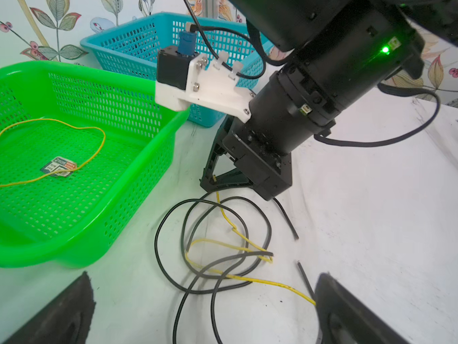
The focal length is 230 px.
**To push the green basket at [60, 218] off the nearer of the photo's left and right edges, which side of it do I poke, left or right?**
Right.

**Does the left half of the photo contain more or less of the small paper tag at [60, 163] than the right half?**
More.

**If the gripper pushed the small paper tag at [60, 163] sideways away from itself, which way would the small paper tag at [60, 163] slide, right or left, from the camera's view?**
Left.

